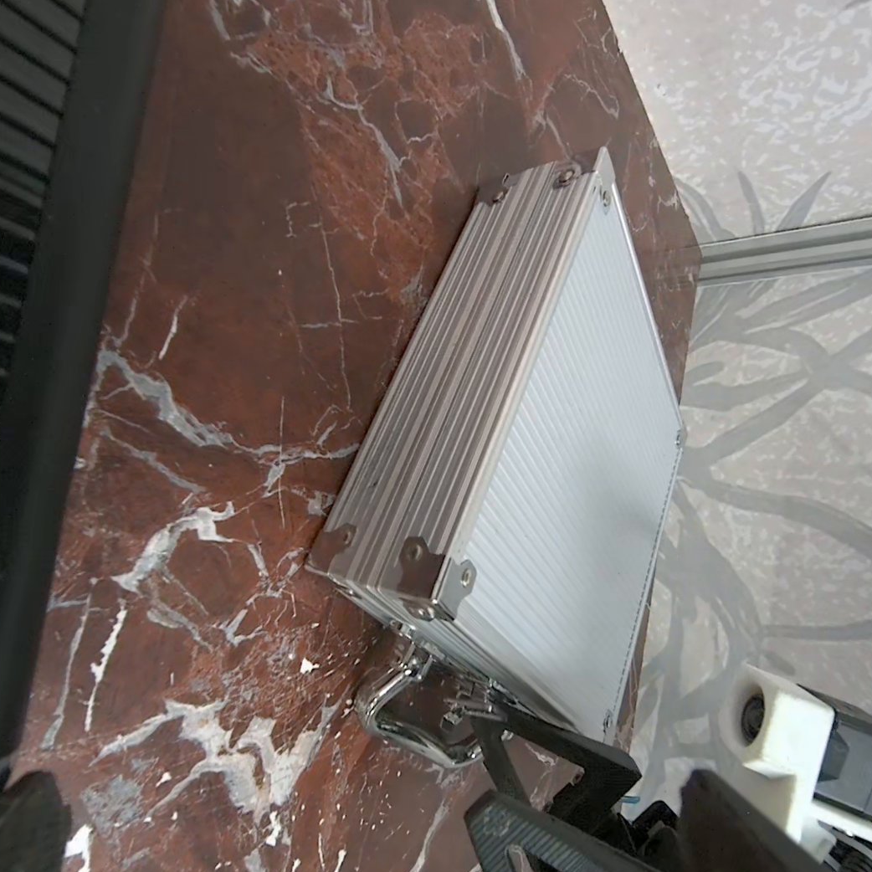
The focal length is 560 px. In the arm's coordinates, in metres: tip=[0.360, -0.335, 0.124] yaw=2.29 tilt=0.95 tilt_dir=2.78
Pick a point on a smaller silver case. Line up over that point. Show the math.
Smaller silver case: at (494, 523)
Spot straight below the gripper: (109, 652)
Gap right in the image ≈ 0.107 m
Gap up in the image ≈ 0.030 m
Image right, in the arm's axes = (cos(yaw), sin(yaw)) = (cos(2.29), sin(2.29)) = (-0.659, 0.752)
Image up, in the arm's axes = (-sin(yaw), cos(yaw)) = (-0.752, -0.659)
Move = gap right · image right + gap up · image up = 0.107 · (-0.659, 0.752) + 0.030 · (-0.752, -0.659) = (-0.093, 0.061) m
Goal = tip + move = (0.360, -0.335) + (-0.093, 0.061) = (0.267, -0.274) m
Length of the move = √((-0.093)² + 0.061²) = 0.111 m
Lined up to begin with (within 0.02 m)? 0.111 ≥ 0.02, so no
